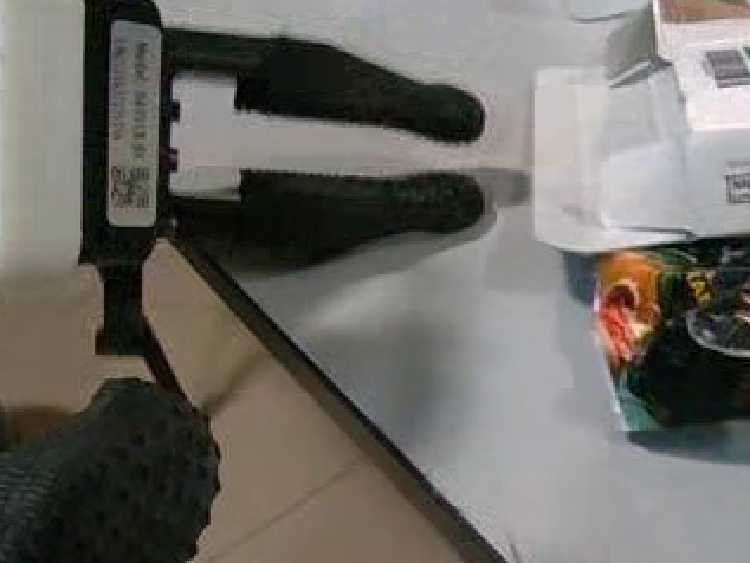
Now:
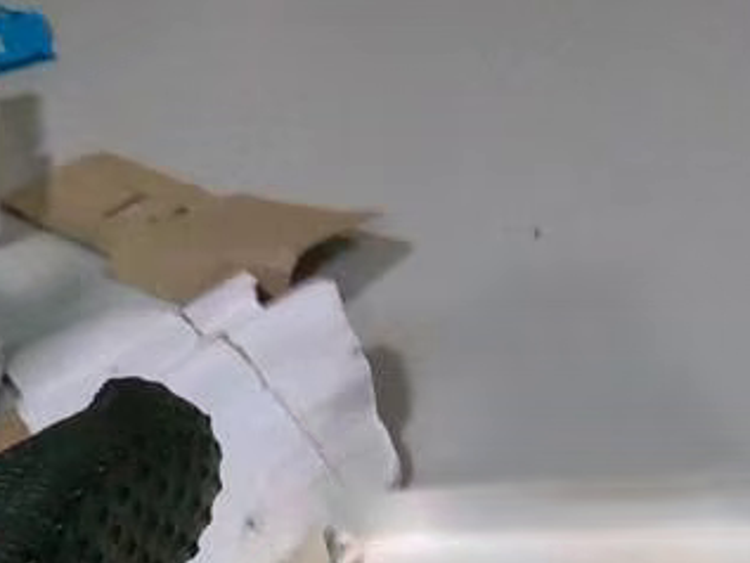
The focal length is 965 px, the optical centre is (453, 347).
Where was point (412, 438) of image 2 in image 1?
out of view
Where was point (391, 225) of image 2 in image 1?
out of view
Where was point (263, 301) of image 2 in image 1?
out of view
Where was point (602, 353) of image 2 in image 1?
out of view
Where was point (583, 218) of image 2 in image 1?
out of view
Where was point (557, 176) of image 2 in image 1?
out of view
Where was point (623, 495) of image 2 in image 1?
out of view
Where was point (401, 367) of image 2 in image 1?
out of view
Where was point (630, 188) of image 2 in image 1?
out of view
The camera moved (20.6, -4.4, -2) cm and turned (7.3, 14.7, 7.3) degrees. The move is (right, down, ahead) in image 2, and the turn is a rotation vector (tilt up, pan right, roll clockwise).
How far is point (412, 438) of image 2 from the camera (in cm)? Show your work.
Match in image 1: out of view, so can't triangulate
Depth ~ 24.1 cm
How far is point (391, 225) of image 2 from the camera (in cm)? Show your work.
Match in image 1: out of view, so can't triangulate
Depth ~ 31.7 cm
